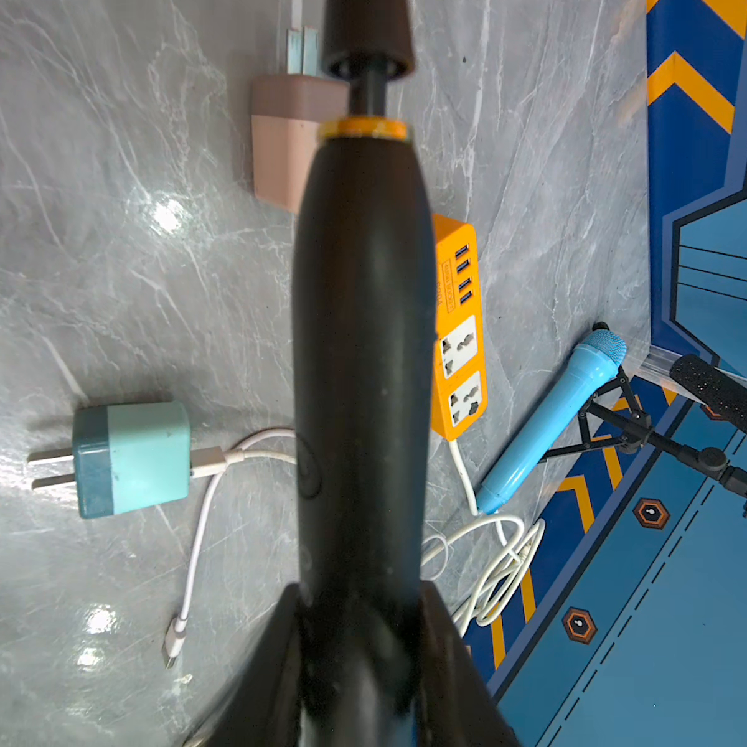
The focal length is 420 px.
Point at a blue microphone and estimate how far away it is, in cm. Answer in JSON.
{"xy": [596, 359], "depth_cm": 45.6}
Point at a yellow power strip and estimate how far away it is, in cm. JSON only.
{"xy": [459, 361], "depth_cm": 29.9}
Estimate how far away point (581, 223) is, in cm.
38.9
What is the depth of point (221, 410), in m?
0.230
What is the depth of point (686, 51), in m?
0.365
